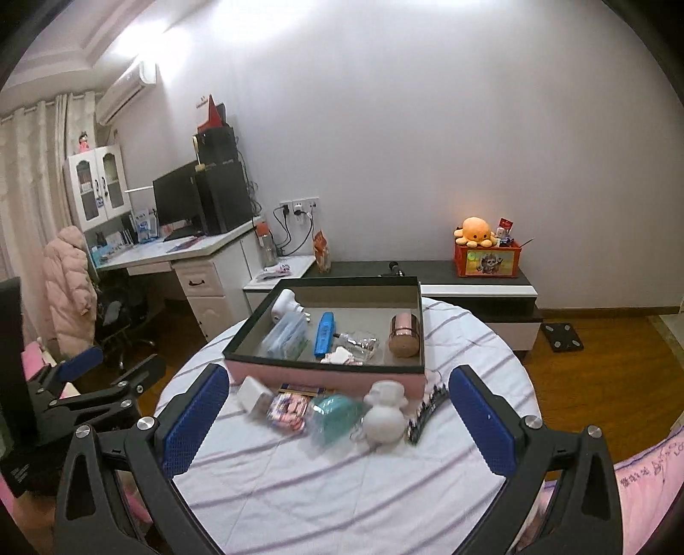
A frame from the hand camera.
Prompt: Give me the range from the camera to the surface at (x=341, y=82). Measure in millimeters. Number only.
Response: 1045

Prompt: The surface at (x=288, y=235) is how far from the camera? Measure in millimeters. Number only.
Response: 1553

Prompt: How far is the surface at (x=181, y=144) from where the picture was taken? Measure in millimeters. Number only.
Response: 1413

